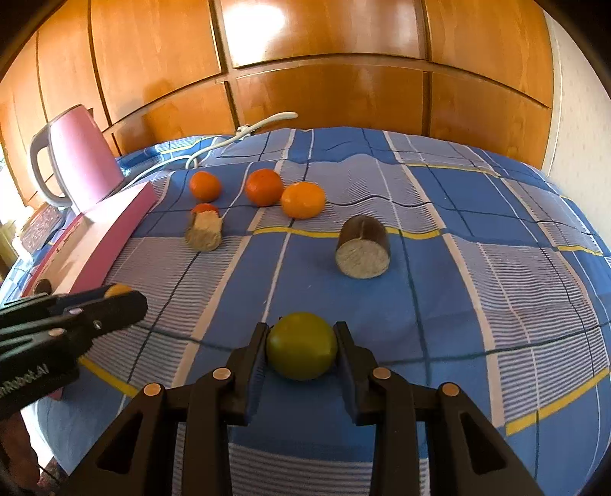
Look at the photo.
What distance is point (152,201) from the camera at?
27.5 centimeters
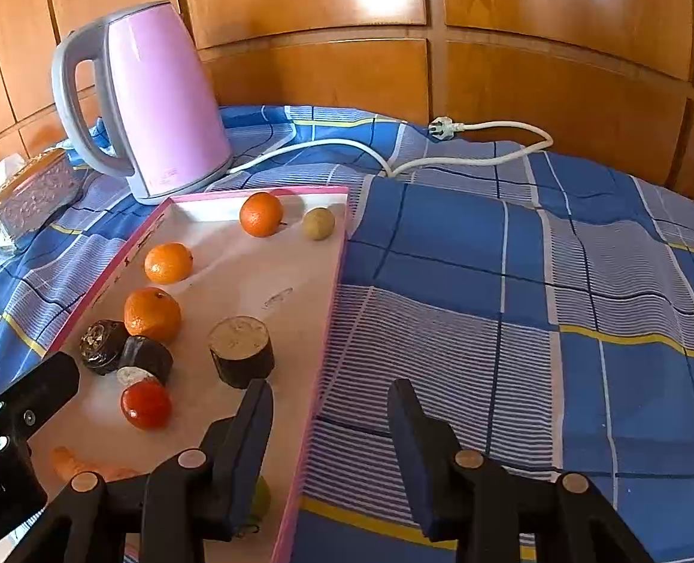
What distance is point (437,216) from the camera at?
32.1 centimeters
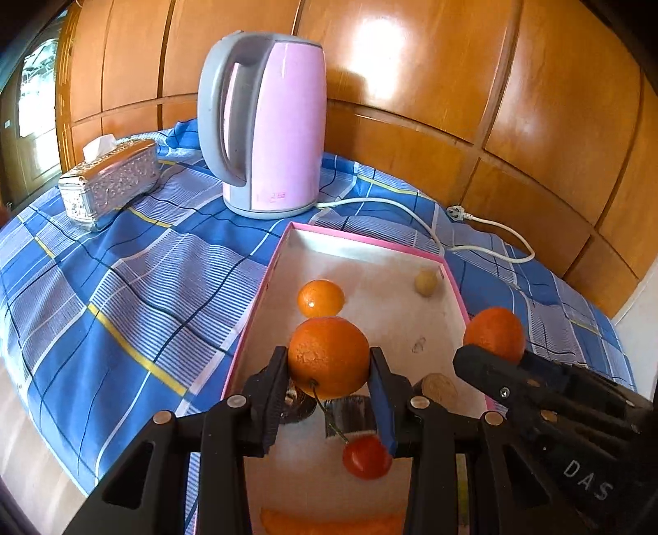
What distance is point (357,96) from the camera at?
36.5 centimeters
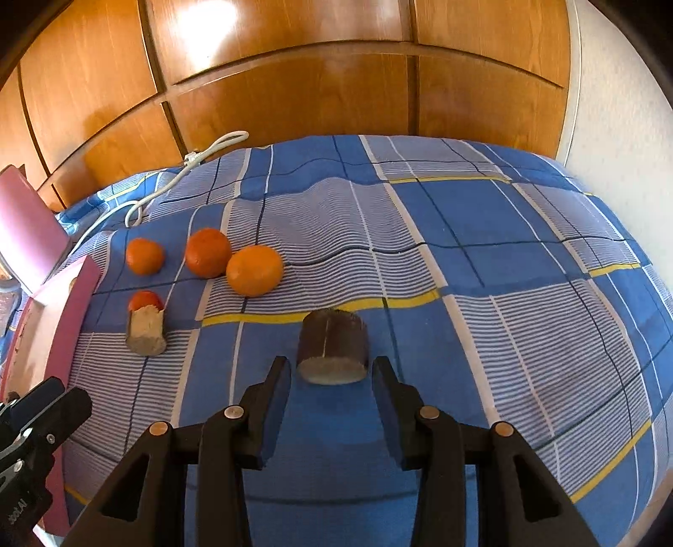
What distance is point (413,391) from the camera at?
8.8 centimeters
